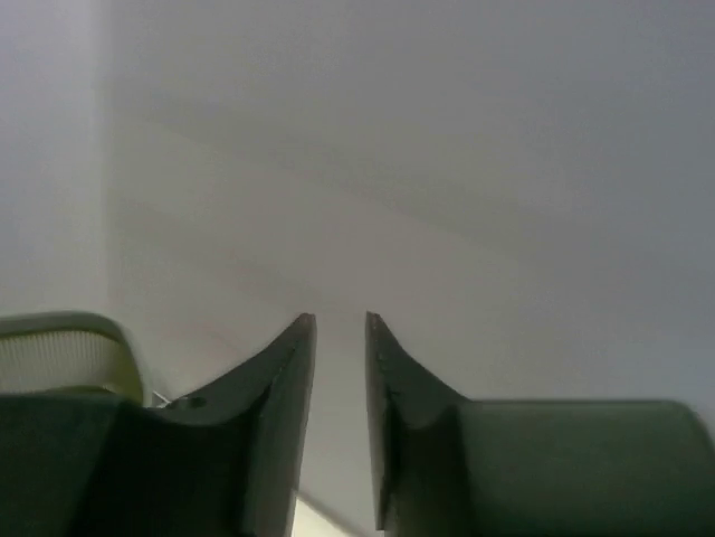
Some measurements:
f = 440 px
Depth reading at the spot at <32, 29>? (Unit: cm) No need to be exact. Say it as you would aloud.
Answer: Fifty-five centimetres.
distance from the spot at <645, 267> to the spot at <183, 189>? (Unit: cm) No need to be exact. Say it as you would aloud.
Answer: Sixty centimetres.
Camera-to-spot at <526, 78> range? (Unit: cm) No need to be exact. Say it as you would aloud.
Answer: Thirty-eight centimetres.
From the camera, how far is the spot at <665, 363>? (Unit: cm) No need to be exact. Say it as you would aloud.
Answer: Thirty-nine centimetres.
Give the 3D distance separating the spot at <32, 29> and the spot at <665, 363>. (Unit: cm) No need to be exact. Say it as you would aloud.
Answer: Eighty-one centimetres.
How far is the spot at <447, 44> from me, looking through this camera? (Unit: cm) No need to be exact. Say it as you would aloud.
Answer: Forty centimetres.
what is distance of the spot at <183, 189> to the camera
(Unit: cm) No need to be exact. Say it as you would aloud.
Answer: Sixty-six centimetres.
